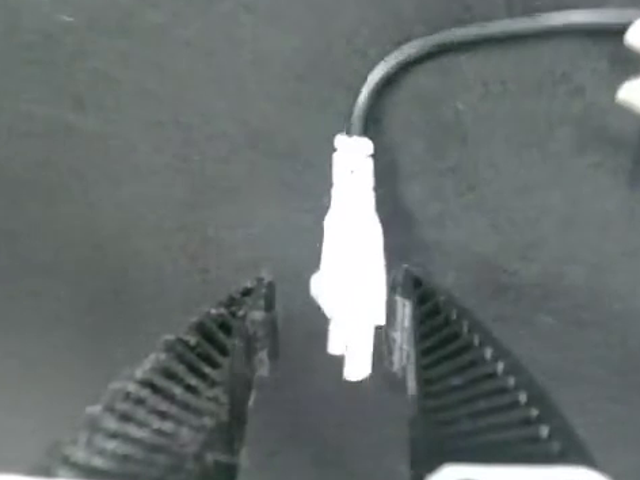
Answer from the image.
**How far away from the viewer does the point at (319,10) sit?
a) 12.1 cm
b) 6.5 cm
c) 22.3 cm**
a

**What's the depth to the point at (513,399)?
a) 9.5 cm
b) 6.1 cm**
a

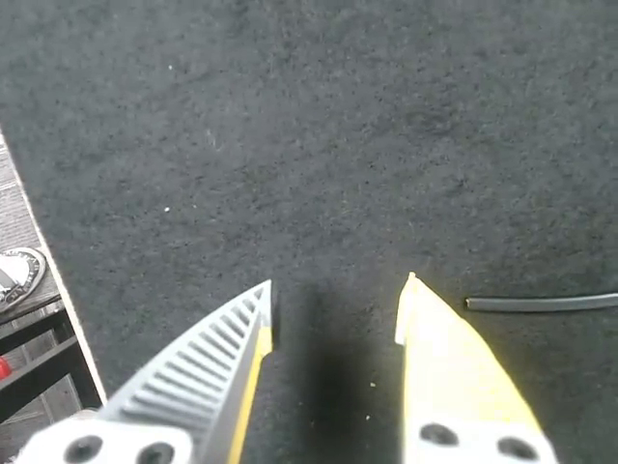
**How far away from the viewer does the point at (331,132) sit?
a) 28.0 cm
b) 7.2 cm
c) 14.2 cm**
c

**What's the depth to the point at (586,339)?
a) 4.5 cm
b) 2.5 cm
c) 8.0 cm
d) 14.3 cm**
d

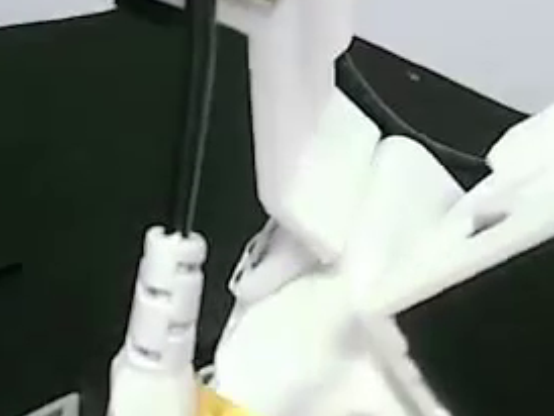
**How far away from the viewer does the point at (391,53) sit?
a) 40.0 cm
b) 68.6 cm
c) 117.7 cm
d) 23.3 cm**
b

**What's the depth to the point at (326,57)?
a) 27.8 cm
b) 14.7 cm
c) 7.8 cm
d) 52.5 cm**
b

